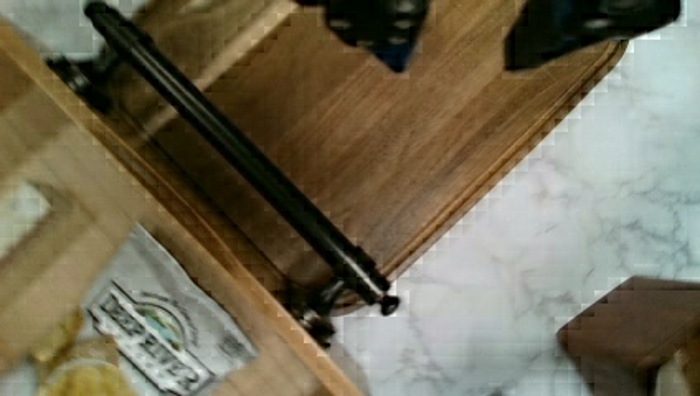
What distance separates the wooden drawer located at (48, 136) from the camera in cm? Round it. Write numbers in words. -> Forty centimetres
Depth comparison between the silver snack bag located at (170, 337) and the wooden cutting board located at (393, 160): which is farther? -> The wooden cutting board
